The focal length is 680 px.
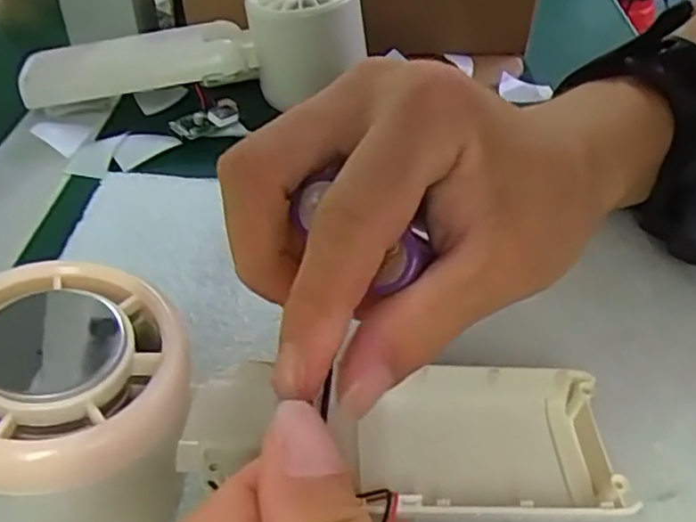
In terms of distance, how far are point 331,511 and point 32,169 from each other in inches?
9.74

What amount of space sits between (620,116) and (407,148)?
0.107 metres

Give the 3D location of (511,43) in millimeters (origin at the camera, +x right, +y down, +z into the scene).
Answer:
(95, -126, 389)

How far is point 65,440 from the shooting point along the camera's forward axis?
13.2 centimetres

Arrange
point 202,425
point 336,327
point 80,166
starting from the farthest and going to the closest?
point 80,166
point 202,425
point 336,327

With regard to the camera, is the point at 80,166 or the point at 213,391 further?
the point at 80,166

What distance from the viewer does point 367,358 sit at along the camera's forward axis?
152 mm

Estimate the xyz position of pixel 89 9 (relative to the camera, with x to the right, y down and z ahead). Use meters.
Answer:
(-0.141, -0.137, 0.369)

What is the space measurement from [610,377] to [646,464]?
3.0 centimetres

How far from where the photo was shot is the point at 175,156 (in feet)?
1.018

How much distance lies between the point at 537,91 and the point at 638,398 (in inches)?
8.44

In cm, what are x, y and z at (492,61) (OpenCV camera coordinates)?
(8.3, -11.4, 38.5)

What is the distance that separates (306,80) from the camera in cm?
34.3

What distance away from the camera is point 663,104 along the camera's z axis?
23.7 cm

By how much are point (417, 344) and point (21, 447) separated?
8.4 centimetres

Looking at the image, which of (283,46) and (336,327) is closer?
(336,327)

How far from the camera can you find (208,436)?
0.160m

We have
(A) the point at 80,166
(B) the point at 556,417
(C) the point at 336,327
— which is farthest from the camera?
(A) the point at 80,166

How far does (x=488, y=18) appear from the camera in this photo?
0.372 metres

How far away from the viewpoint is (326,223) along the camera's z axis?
0.474 ft

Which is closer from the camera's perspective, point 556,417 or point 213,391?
point 213,391

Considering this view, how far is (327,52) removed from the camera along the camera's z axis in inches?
13.05
